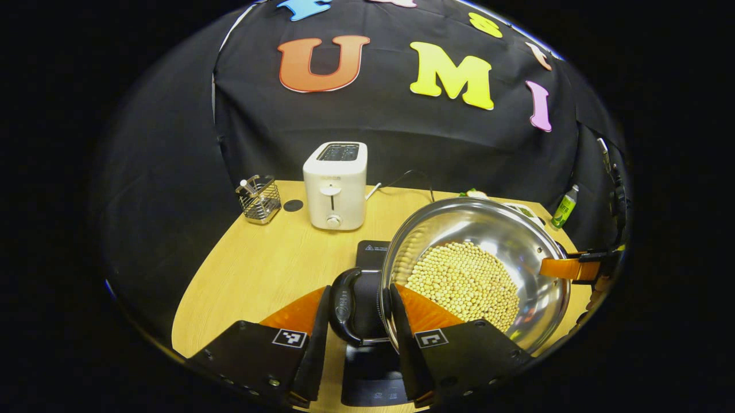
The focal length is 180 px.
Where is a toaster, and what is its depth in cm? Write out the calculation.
Position in the image: (335, 167)
Endpoints: (305, 184), (365, 186)
Size in pixels = sqrt((365 - 305)**2 + (186 - 184)**2) = 60 px
True size ~ 10.7 cm
Depth = focal length * true size / size in pixels = 180 * 10.7 / 60 = 32.1 cm
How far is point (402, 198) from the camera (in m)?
0.50
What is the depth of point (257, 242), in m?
0.33
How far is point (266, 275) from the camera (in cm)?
26.1
